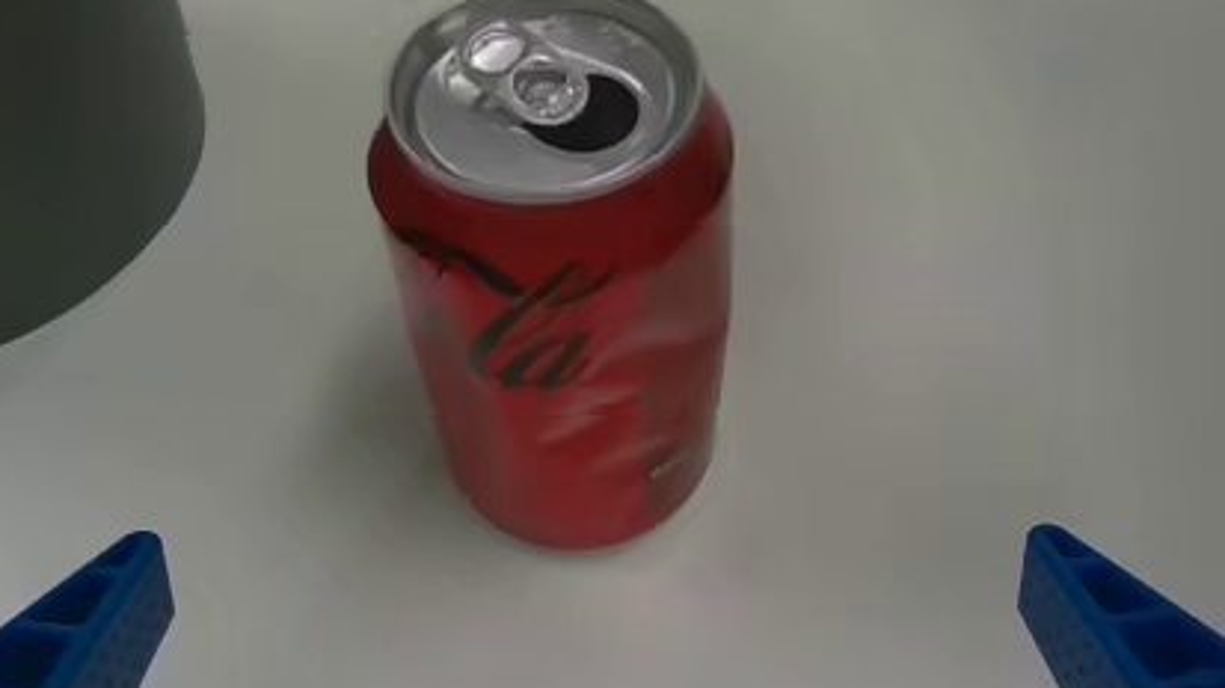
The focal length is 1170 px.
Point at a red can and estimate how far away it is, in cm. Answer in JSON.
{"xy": [556, 215], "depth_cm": 19.0}
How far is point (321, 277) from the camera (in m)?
0.34
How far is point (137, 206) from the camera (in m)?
0.34
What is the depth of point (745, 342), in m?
0.32
